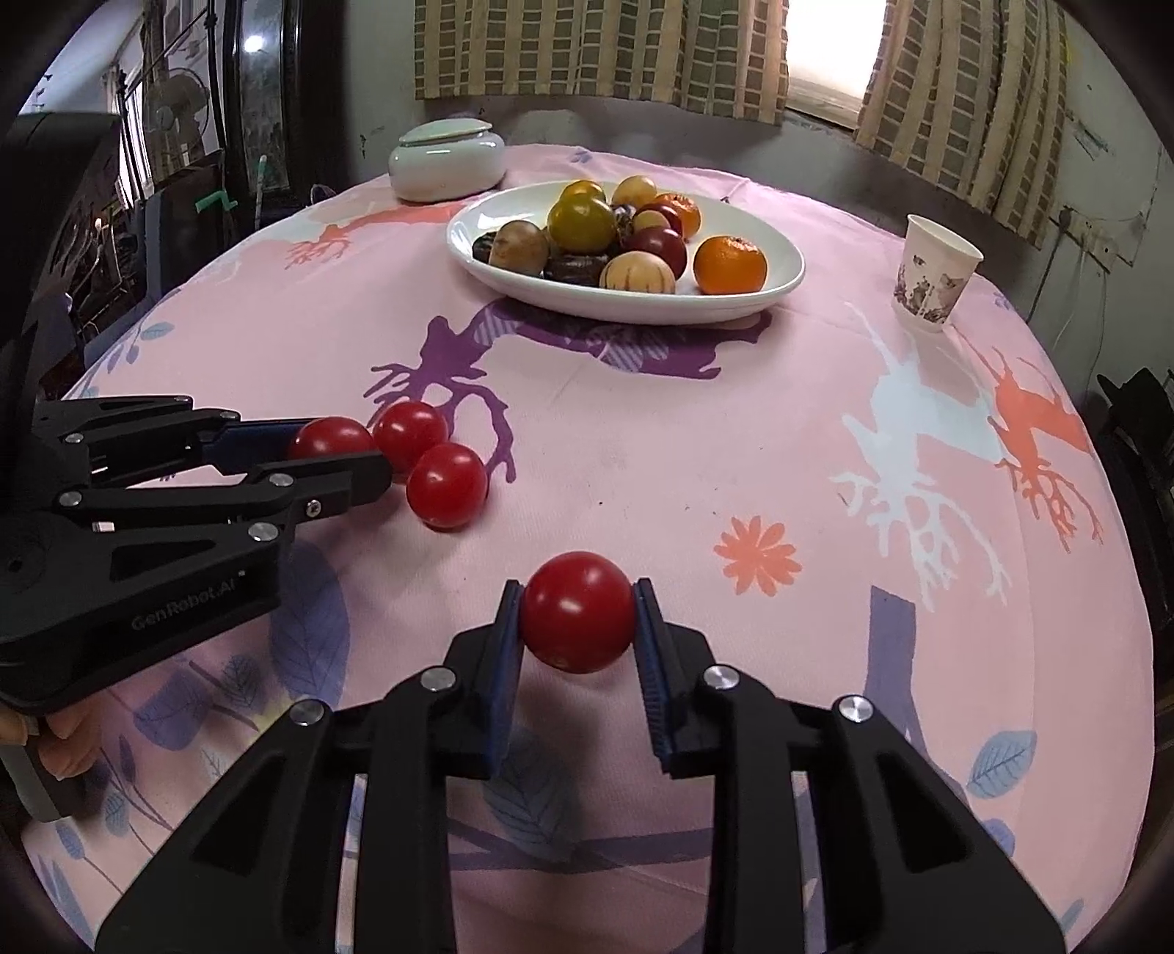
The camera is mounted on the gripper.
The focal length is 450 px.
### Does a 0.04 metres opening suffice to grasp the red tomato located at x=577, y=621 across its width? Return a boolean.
true

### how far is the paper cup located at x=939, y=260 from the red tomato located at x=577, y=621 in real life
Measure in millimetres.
361 millimetres

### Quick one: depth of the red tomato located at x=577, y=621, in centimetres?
10.1 centimetres

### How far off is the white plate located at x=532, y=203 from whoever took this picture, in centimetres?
34.1 centimetres

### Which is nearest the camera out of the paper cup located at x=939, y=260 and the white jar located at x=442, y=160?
the paper cup

